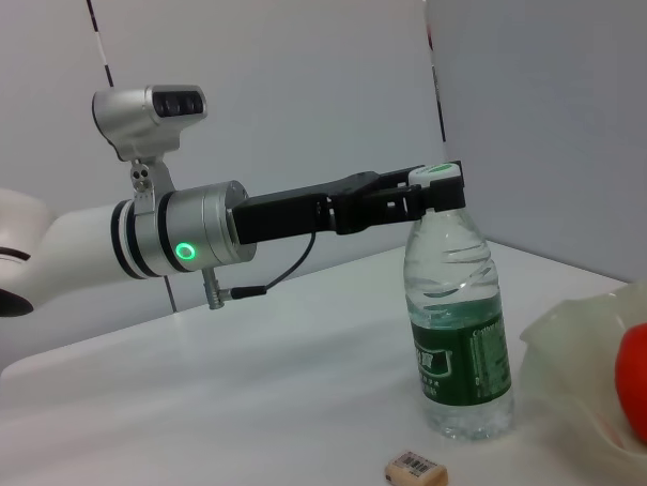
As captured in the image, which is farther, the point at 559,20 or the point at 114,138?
the point at 559,20

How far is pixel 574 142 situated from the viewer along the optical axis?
64.3 centimetres

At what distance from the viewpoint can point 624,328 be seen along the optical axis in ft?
1.51

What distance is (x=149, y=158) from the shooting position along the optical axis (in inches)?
17.34

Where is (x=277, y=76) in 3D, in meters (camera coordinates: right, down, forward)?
(-0.057, -0.205, 0.800)

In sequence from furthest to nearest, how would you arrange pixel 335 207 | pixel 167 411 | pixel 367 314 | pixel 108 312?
pixel 108 312
pixel 367 314
pixel 167 411
pixel 335 207

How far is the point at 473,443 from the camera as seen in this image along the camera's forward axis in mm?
423

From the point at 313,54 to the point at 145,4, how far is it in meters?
0.20

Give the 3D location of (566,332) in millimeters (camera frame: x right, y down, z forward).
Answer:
(167, 61, 447)

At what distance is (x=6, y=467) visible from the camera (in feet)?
1.69

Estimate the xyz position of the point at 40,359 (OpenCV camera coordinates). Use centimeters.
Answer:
(-32.2, 13.2, 74.4)

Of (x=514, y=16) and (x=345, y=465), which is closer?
(x=345, y=465)

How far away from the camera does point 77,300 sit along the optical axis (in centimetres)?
78.2

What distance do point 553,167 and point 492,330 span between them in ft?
1.12

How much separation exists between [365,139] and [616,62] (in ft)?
1.15

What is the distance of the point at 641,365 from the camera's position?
0.38 meters

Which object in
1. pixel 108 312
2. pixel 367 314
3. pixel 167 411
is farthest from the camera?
pixel 108 312

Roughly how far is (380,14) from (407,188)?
0.50m

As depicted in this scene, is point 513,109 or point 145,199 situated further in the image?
point 513,109

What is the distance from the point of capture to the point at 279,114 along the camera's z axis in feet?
2.66

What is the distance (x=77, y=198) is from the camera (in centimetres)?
76.2

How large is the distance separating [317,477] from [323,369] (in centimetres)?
15.5

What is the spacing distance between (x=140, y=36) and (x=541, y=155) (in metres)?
0.47
